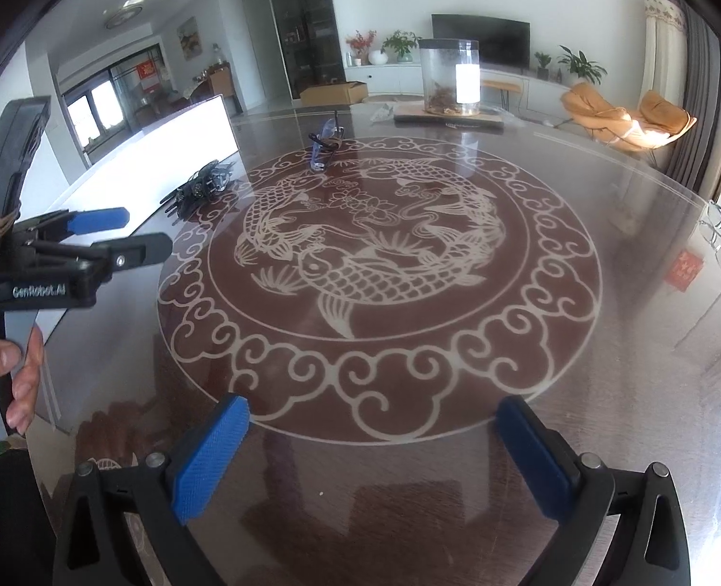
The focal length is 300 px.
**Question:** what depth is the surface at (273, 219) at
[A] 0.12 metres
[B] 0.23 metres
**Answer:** [B] 0.23 metres

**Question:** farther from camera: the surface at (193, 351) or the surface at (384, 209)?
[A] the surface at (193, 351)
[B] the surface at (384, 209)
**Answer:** [B] the surface at (384, 209)

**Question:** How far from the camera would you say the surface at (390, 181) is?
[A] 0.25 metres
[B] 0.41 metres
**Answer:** [A] 0.25 metres

